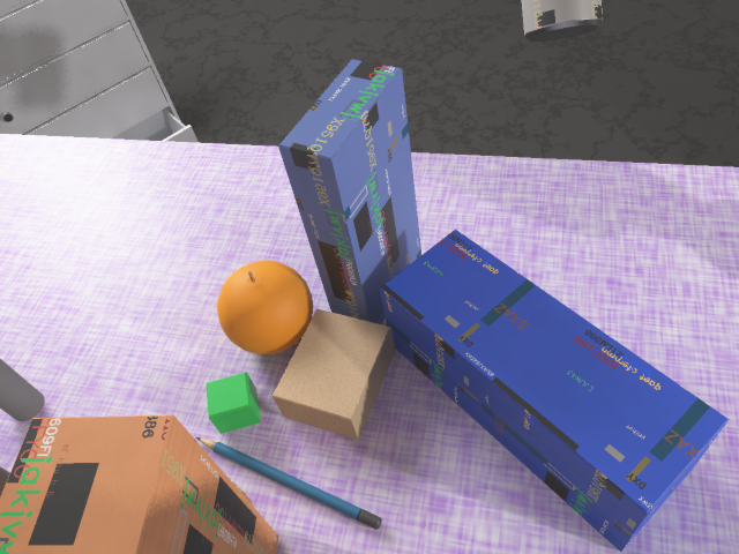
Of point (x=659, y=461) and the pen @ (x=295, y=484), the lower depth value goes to point (x=659, y=461).
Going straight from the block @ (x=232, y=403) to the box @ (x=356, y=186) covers 17.7 centimeters.
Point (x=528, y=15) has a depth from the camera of 60.4 centimeters.
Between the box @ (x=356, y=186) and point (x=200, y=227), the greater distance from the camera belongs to point (x=200, y=227).
